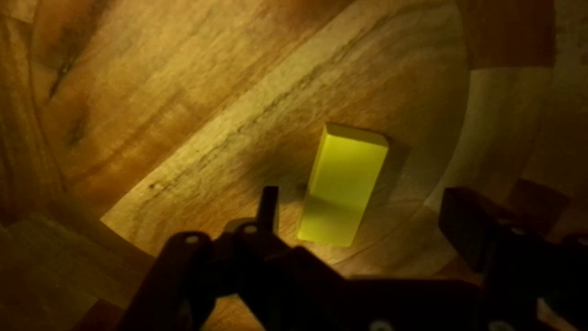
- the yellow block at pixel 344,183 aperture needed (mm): 30
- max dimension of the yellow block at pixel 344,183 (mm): 61
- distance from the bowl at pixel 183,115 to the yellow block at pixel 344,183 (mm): 79
